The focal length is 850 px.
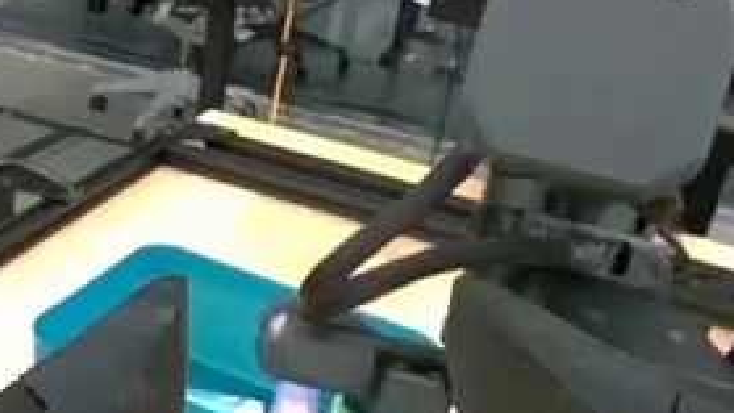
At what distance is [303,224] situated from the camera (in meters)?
0.759

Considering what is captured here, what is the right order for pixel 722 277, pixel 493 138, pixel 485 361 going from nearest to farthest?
1. pixel 485 361
2. pixel 493 138
3. pixel 722 277

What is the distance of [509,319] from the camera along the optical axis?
9.5 centimetres

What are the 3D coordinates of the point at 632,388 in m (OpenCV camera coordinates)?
(0.023, 0.016, 0.081)

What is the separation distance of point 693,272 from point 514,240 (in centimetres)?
56.4

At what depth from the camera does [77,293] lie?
44.1 centimetres

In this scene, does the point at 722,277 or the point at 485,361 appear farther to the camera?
the point at 722,277

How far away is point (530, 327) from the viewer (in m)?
0.094

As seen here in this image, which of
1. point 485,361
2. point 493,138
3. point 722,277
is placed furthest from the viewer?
point 722,277

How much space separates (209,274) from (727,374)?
0.328m

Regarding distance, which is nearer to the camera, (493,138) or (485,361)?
(485,361)

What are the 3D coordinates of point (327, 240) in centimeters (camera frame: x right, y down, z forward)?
(-3.7, 2.9, 73.4)

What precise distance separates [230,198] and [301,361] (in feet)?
1.698

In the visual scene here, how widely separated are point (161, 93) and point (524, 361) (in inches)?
145.96

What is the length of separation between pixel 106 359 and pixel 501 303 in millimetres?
46

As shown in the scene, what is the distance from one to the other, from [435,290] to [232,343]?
22.2 cm

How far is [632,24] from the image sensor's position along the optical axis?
0.716 ft

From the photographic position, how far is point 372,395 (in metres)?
0.276

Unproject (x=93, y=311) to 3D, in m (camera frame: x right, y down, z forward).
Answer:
(-0.150, 0.058, 0.451)

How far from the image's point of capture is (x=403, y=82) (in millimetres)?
3760

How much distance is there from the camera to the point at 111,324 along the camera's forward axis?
0.285 ft

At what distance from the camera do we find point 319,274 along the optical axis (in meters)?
0.279

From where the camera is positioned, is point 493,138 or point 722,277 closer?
point 493,138
